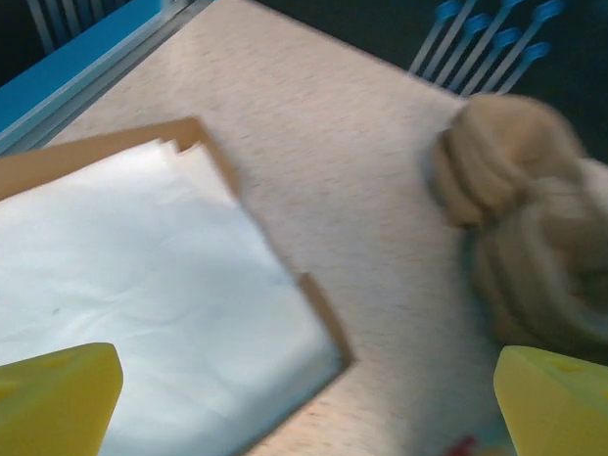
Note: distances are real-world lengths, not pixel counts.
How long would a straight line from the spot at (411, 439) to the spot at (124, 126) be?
About 33.3 centimetres.
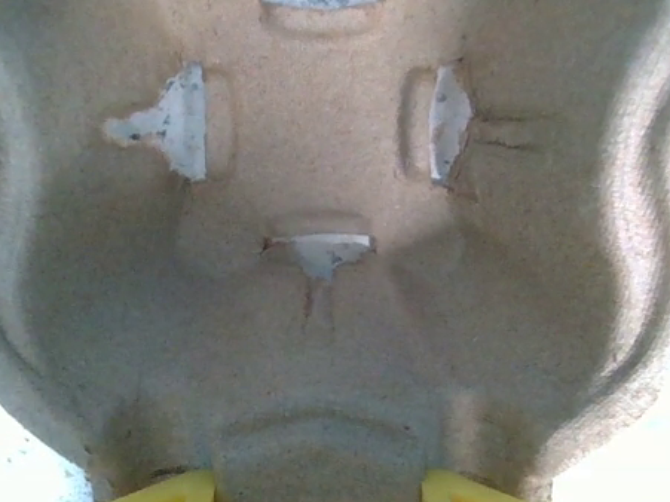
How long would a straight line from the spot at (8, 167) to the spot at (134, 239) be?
About 2.7 centimetres.
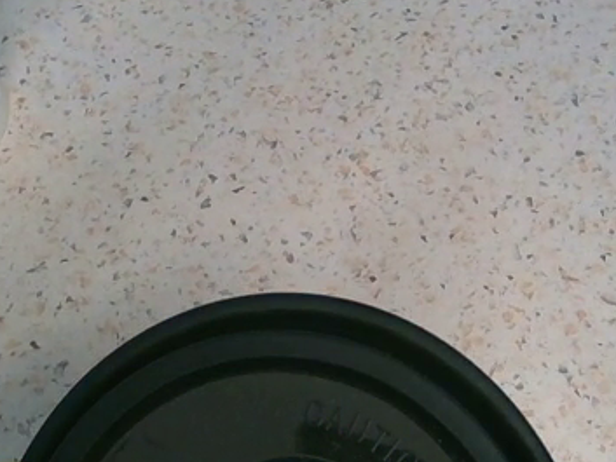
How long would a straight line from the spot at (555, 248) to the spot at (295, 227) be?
About 8.4 centimetres.
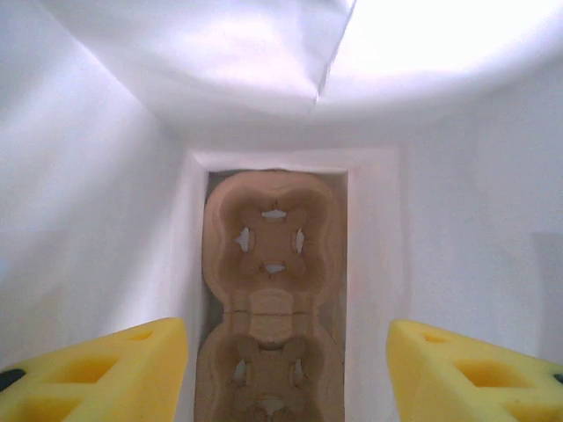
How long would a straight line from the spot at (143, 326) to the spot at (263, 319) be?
About 18.2 centimetres.
